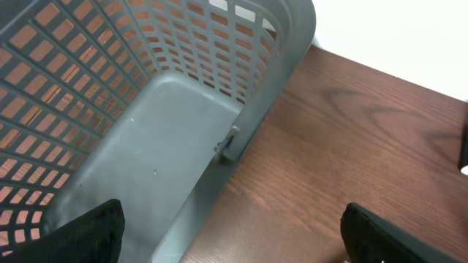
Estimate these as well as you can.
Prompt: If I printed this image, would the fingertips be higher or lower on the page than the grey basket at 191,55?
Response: lower

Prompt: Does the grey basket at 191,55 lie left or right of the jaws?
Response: left

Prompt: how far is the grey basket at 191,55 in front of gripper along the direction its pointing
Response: about 0.331 m

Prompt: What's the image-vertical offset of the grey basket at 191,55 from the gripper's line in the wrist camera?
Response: 0.013 m up

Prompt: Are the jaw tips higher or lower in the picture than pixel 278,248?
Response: higher

